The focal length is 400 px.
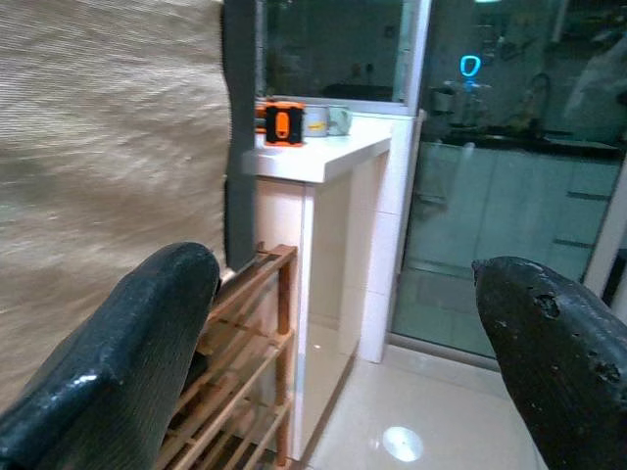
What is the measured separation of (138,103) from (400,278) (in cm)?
109.1

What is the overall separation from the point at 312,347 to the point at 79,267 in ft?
1.900

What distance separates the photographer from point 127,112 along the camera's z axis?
1.078ft

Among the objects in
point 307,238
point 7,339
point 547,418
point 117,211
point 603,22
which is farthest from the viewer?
point 603,22

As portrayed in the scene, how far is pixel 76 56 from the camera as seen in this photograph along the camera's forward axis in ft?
0.929

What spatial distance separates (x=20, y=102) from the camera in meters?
0.255

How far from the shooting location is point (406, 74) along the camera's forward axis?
103.8 cm

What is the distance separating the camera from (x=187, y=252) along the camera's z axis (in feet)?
0.289

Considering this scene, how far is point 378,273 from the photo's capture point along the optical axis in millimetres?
1157

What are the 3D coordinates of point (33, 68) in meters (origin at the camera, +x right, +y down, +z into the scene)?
(-0.184, -0.106, 0.260)

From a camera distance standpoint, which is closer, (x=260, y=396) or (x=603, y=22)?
(x=260, y=396)

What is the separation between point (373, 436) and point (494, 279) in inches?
41.44

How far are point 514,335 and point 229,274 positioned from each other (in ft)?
1.534

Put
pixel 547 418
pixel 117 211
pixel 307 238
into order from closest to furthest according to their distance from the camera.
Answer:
pixel 547 418, pixel 117 211, pixel 307 238

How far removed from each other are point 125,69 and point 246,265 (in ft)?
1.081

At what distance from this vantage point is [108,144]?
0.316 meters

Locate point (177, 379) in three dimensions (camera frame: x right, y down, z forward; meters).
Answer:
(-0.027, 0.030, 0.080)

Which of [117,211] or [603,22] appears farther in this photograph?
[603,22]

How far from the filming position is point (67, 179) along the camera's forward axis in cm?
29.2

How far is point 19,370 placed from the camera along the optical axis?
0.285 meters

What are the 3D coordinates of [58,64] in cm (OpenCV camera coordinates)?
(-17.6, -11.4, 27.2)

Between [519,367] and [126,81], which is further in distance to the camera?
[126,81]

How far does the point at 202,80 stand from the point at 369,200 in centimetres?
67.5
